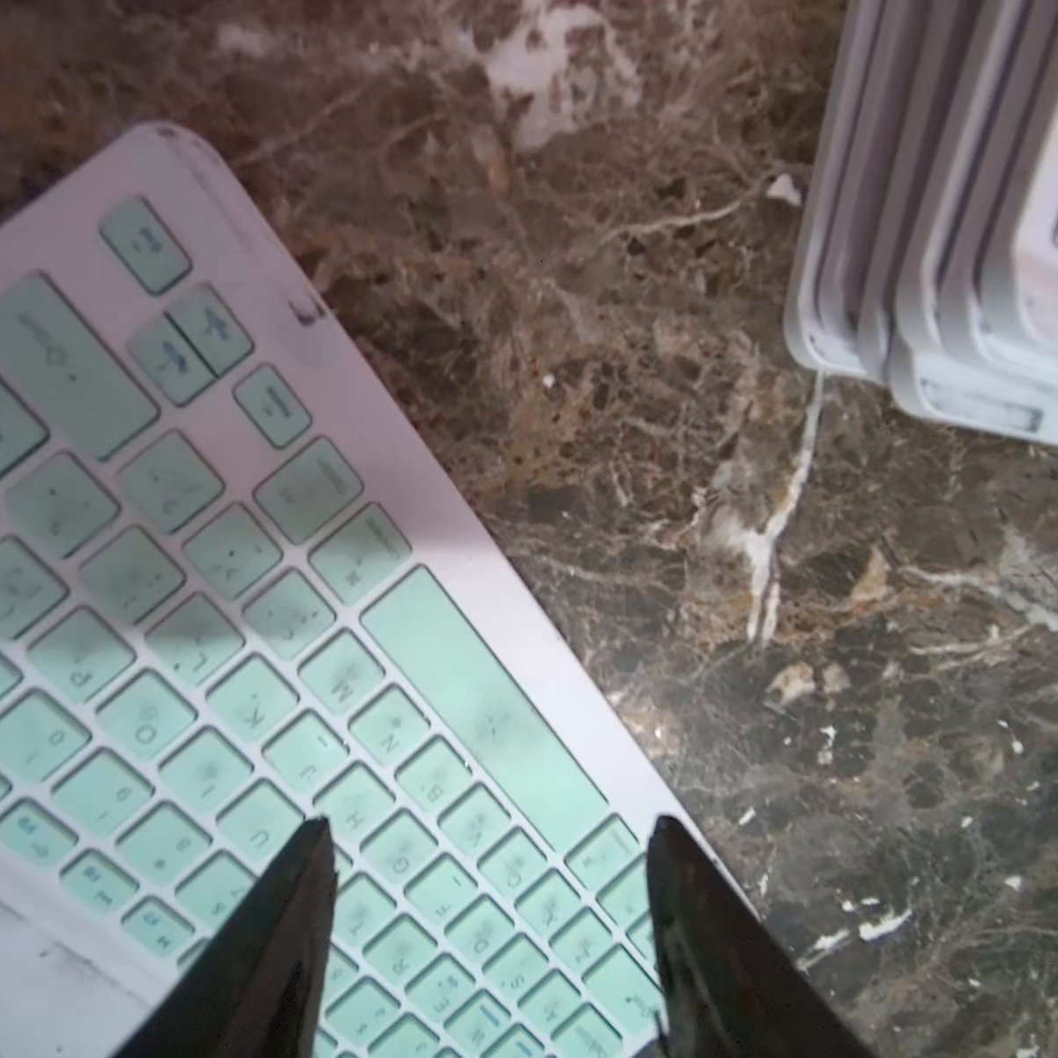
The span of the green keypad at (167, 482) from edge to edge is 1.6 centimetres.
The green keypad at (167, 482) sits 11.9 centimetres from the camera.
